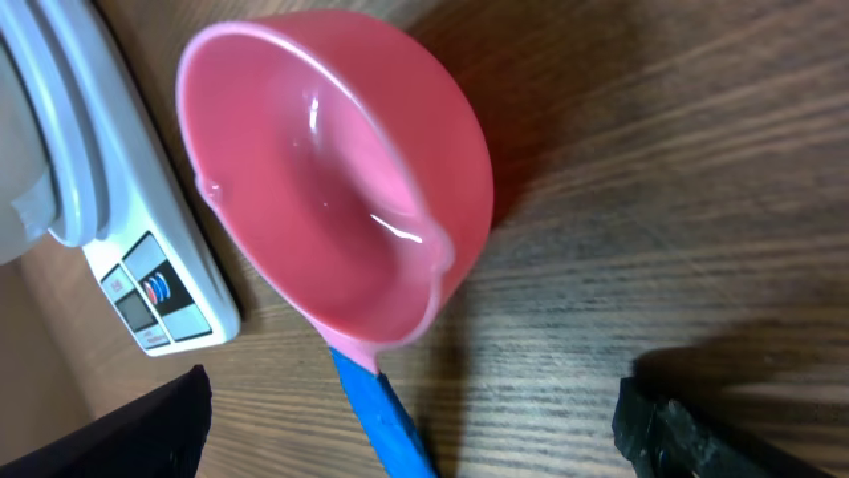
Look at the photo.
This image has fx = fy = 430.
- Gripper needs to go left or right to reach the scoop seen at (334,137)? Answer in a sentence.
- Compared with the jaws, the scoop seen at (334,137) is off to the left.
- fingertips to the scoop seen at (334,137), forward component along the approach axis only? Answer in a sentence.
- The axial distance from the jaws to the scoop seen at (334,137) is 0.04 m.
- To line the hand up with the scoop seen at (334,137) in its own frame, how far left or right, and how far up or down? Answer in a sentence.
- To center the scoop seen at (334,137) on the tool axis, the gripper moves 0.02 m left and 0.05 m up.
